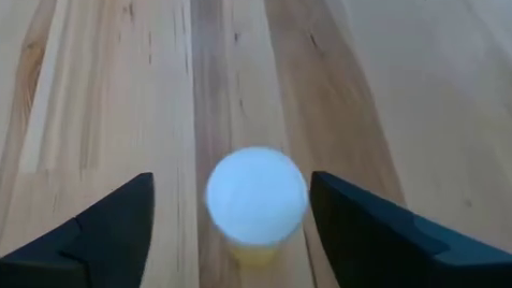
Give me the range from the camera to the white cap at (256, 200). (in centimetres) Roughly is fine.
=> 9 centimetres
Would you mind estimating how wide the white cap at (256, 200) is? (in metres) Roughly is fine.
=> 0.03 metres
